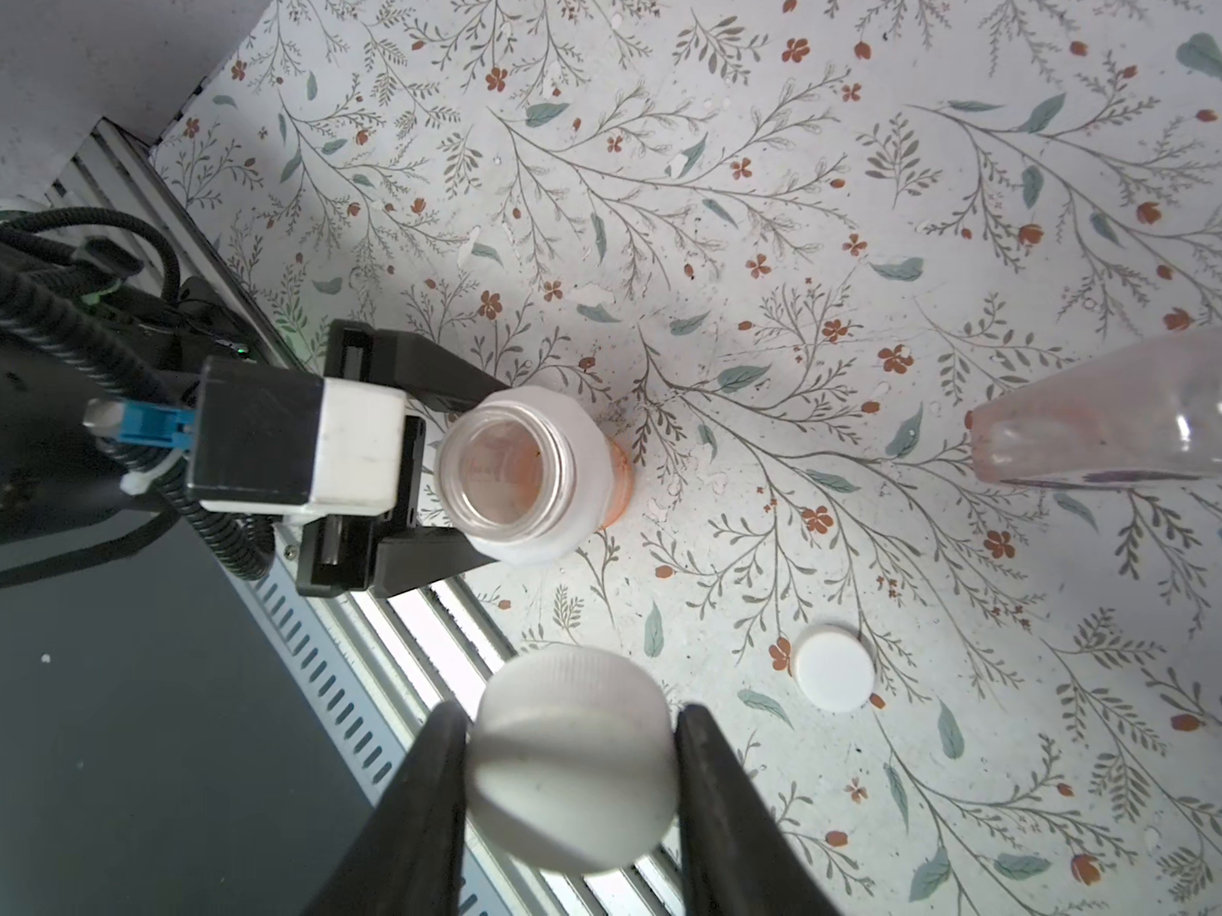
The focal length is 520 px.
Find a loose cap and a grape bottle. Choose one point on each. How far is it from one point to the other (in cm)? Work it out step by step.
Loose cap: at (835, 666), depth ~ 27.4 cm
Grape bottle: at (1154, 406), depth ~ 16.8 cm
Offset in the image plane ~ 13.1 cm
Depth offset = 27.4 - 16.8 = 10.6 cm
Distance = sqrt(offset in the image plane**2 + depth offset**2) = sqrt(13.1**2 + 10.6**2) = 16.9 cm
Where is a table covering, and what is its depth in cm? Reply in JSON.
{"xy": [882, 189], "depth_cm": 30.8}
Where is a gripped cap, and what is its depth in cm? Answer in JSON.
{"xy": [572, 760], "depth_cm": 8.1}
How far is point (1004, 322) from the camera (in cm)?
28.3
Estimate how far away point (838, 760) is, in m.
0.278
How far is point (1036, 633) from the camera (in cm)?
26.3
